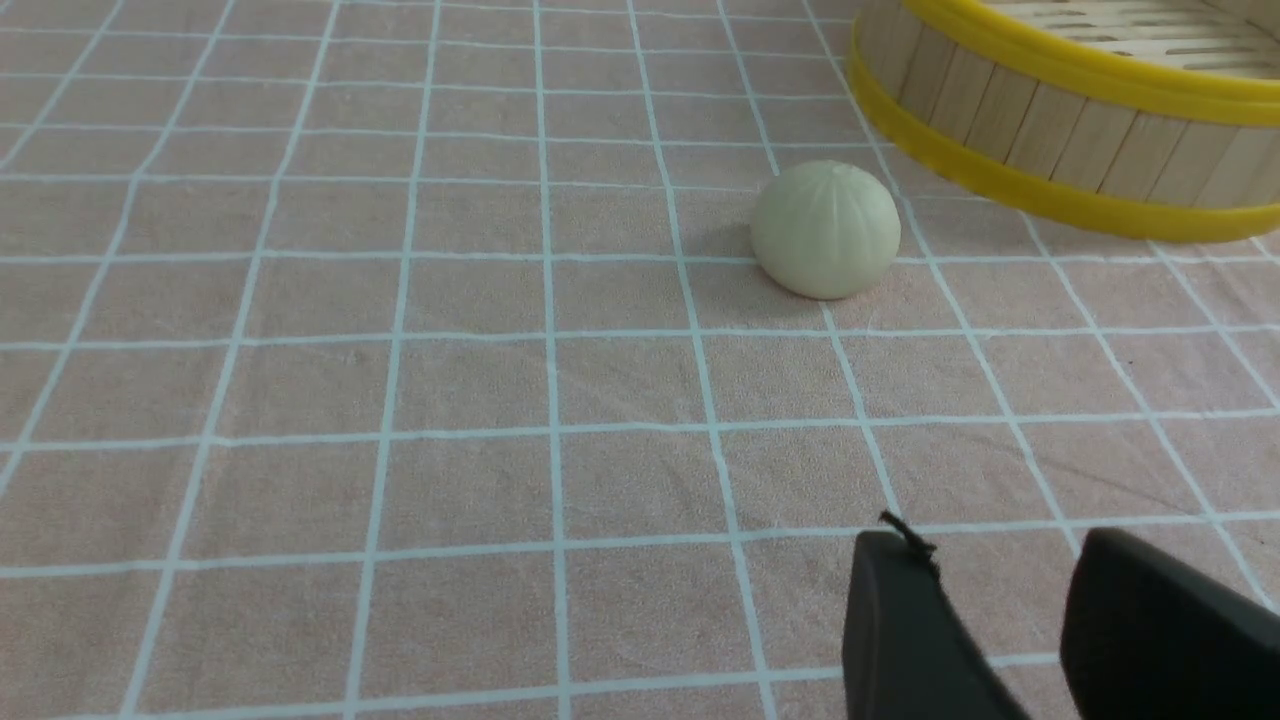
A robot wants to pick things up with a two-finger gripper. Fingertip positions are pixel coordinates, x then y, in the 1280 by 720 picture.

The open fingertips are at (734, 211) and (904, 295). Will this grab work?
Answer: Yes

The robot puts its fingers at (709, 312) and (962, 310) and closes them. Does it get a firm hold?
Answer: No

